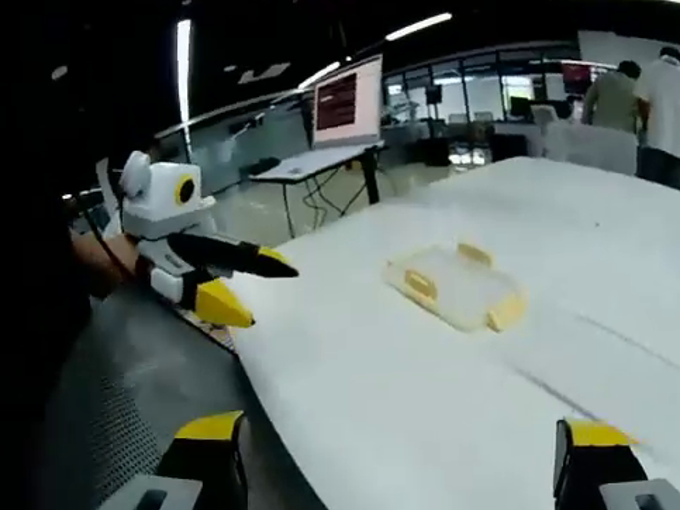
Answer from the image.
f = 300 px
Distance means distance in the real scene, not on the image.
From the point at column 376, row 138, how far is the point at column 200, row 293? About 0.626 meters.
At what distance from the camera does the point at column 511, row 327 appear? About 0.263 meters.
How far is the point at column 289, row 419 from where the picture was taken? About 0.243 meters.
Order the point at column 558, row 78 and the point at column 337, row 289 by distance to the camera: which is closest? The point at column 337, row 289.
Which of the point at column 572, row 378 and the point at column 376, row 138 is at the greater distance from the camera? The point at column 376, row 138.
